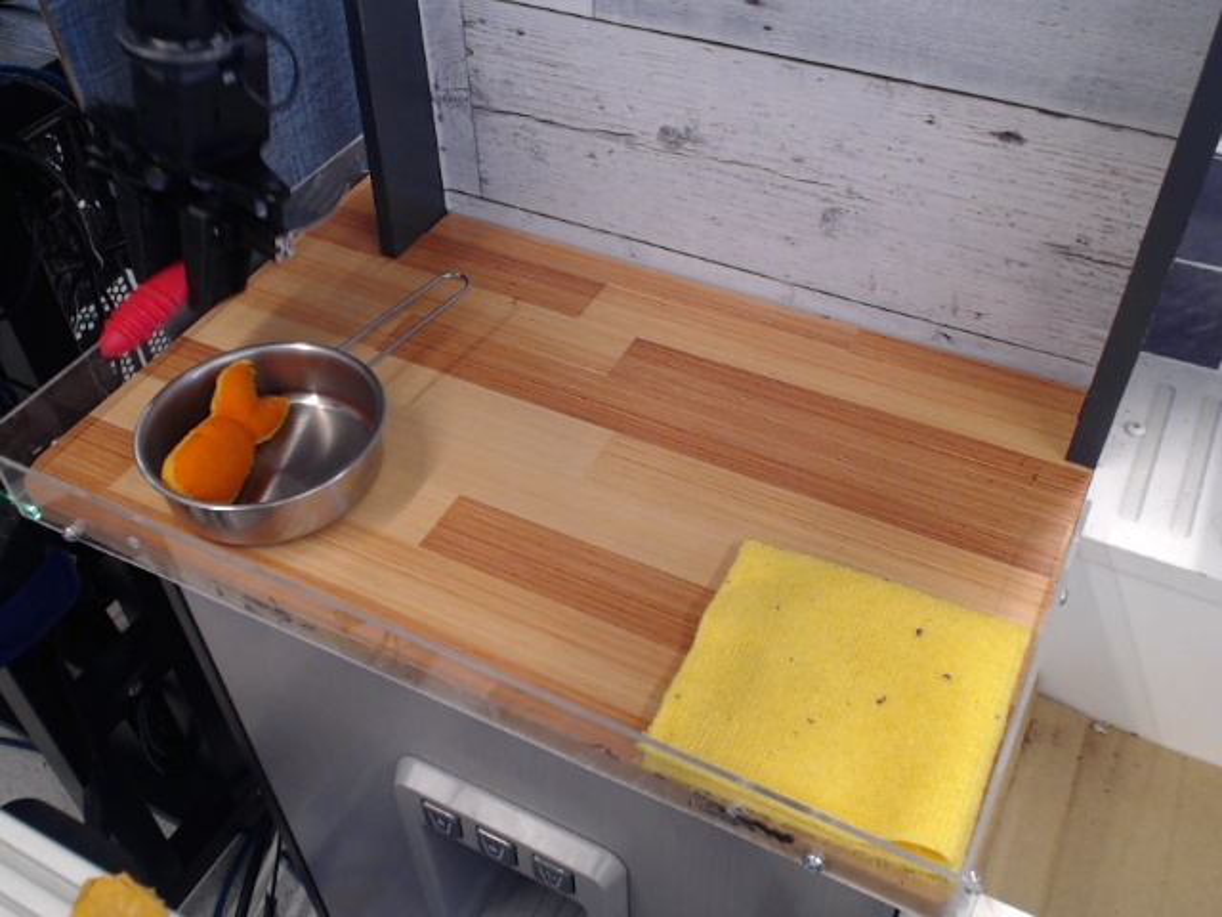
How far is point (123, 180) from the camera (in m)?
0.467
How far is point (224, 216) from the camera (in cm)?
46.0
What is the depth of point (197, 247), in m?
0.465
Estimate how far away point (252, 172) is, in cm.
45.6
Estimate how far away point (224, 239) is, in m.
0.466
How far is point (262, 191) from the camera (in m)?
0.446
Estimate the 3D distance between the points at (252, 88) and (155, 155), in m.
0.046
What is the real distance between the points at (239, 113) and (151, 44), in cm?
4.4
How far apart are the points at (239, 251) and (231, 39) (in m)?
0.088
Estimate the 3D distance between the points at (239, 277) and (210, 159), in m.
0.057
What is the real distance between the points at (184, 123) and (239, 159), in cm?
2.8
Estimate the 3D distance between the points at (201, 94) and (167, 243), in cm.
8.1
